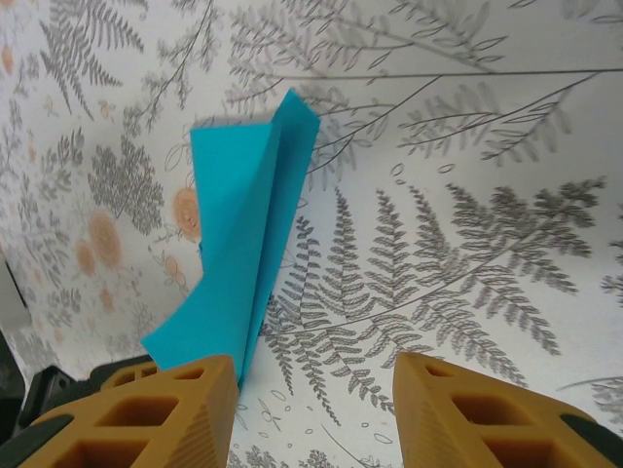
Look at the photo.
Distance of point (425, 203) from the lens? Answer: about 13.1 centimetres
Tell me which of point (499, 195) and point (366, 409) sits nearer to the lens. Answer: point (499, 195)
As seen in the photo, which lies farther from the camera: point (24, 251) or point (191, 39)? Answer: point (24, 251)
